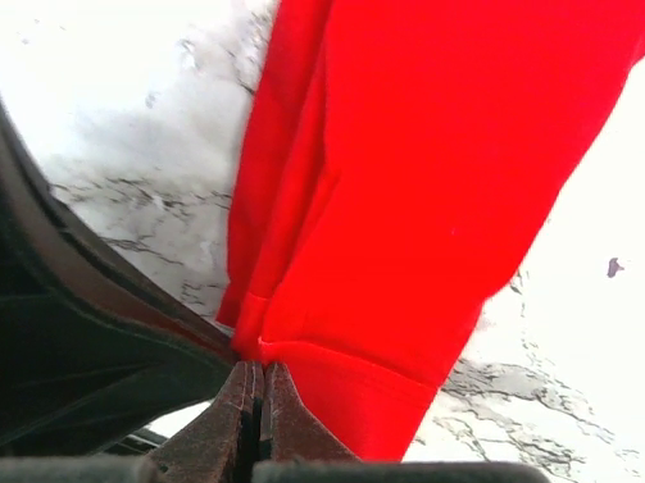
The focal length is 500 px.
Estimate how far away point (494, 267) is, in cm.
17.0
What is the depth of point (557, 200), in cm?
16.8
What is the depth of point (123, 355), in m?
0.124
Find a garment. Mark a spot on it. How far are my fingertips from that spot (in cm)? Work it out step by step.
Where the fingertips would meet: at (266, 377), depth ≈ 14.9 cm
Garment: at (419, 131), depth ≈ 15.4 cm
Ahead = object depth - fingertip depth = 15.4 - 14.9 = 0.5 cm
Right of the fingertips ≈ 4.7 cm
Down from the fingertips ≈ -7.5 cm
Distance = √(ahead² + right² + down²) = √(0.5² + 4.7² + (-7.5)²) = 8.9 cm
